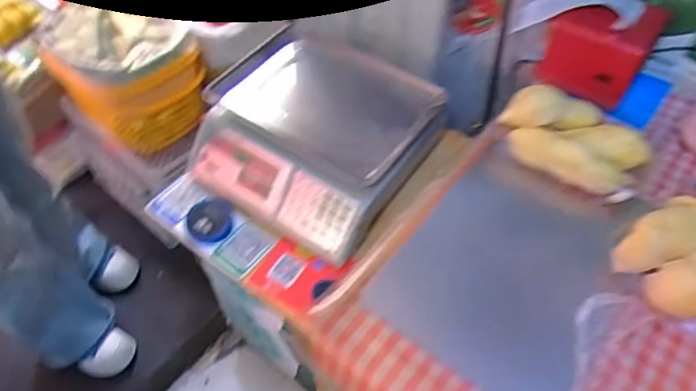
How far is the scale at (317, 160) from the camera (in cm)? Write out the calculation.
Edges: (210, 84), (399, 189)
Physical span ≈ 36.0 cm
Span in the image = √((399 - 210)² + (189 - 84)²) = 216 px
Focal length ≈ 540 px
Depth = focal length · physical span / span in the image = 540 · 36.0 / 216 = 90.0 cm
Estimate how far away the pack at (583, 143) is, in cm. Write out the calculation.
Edges: (497, 116), (635, 180)
Physical span ≈ 19.5 cm
Span in the image = √((635 - 497)² + (180 - 116)²) = 152 px
Depth = focal length · physical span / span in the image = 540 · 19.5 / 152 = 69.3 cm
